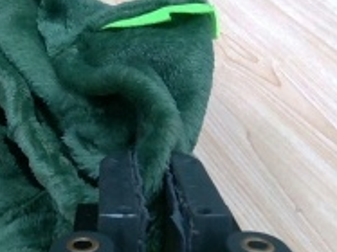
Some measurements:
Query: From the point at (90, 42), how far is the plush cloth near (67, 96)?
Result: 2.1 cm
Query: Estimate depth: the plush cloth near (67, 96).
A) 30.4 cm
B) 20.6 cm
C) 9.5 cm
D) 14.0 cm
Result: D
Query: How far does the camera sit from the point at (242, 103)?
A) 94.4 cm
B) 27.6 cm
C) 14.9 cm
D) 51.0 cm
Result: B
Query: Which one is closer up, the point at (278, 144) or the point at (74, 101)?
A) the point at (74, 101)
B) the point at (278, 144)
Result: A
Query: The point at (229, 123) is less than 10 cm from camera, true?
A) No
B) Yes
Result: A
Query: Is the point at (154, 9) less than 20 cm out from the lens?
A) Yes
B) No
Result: A
